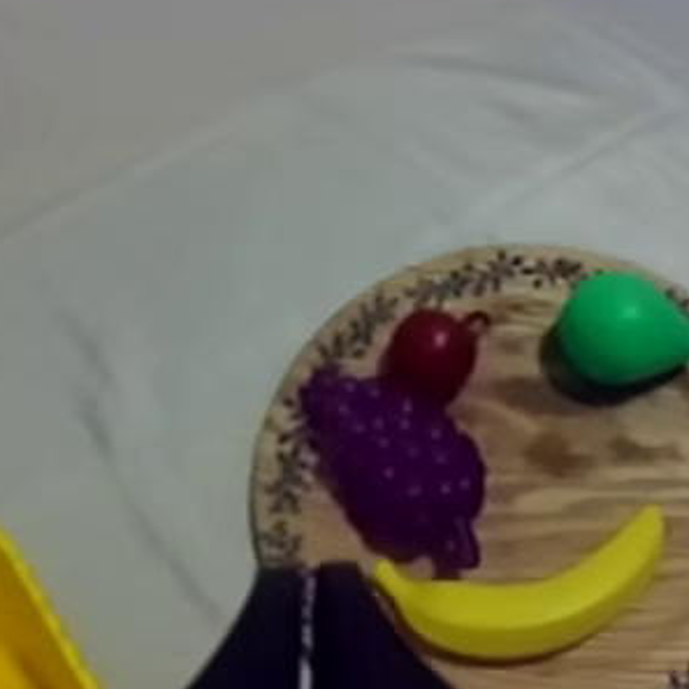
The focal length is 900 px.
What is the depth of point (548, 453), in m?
0.497
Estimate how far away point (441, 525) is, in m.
0.443
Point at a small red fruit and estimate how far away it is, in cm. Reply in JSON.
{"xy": [432, 353], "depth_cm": 49.2}
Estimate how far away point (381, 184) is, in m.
0.624
